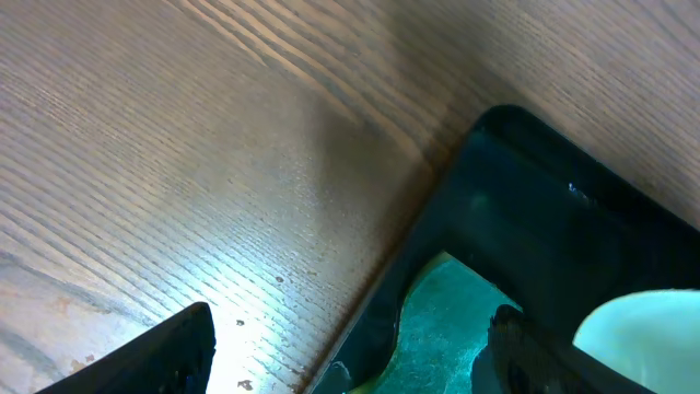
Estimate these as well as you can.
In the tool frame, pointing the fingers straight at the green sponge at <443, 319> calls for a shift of 5.8 cm to the right and 9.4 cm down.
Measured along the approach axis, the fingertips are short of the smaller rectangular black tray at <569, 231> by 15.4 cm.
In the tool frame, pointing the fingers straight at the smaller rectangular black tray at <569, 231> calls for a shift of 16.1 cm to the right and 6.5 cm down.
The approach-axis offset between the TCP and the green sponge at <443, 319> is 9.6 cm.
